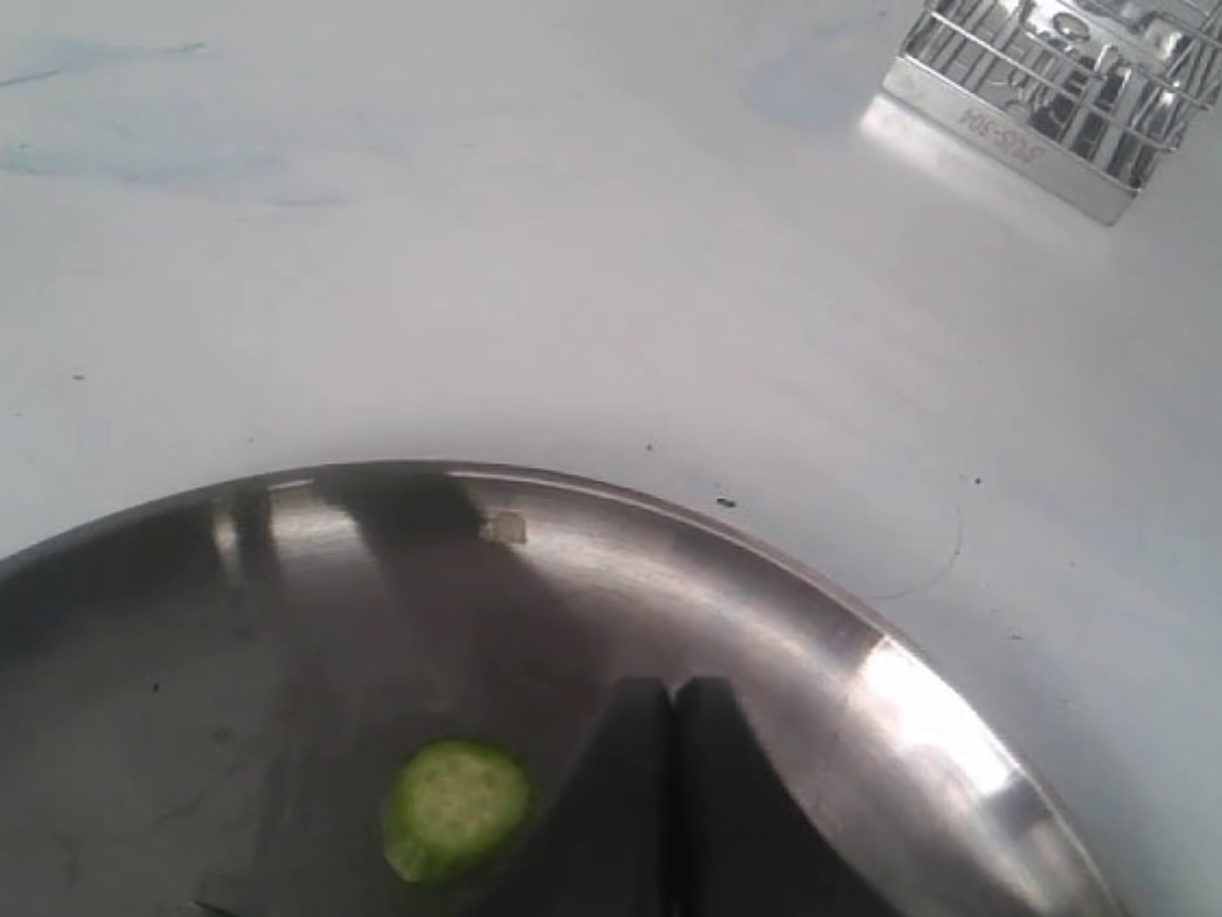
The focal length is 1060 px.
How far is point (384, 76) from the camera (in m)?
0.32
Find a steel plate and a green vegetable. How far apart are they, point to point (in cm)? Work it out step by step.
Steel plate: at (211, 670), depth ~ 19.9 cm
Green vegetable: at (460, 796), depth ~ 18.9 cm
Difference across the image ~ 5.2 cm
Depth difference = 19.9 - 18.9 = 1.0 cm
Straight-line distance = sqrt(difference across the image**2 + depth difference**2) = sqrt(5.2**2 + 1.0**2) = 5.3 cm
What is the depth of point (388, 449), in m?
0.24
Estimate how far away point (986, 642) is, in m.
0.26
